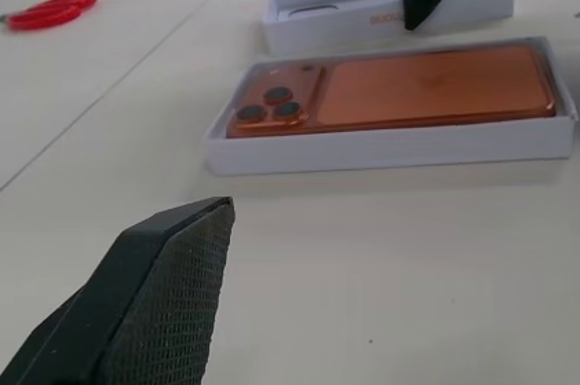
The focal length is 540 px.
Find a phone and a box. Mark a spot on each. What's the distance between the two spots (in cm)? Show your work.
Phone: pixel (495, 83), depth ~ 27.2 cm
Box: pixel (360, 10), depth ~ 38.2 cm
Difference in the image plane ~ 9.8 cm
Depth difference = 38.2 - 27.2 = 11.0 cm
Total distance = sqrt(difference in the image plane**2 + depth difference**2) = sqrt(9.8**2 + 11.0**2) = 14.7 cm
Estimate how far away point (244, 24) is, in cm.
45.8
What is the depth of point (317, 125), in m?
0.26
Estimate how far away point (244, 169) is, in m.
0.27
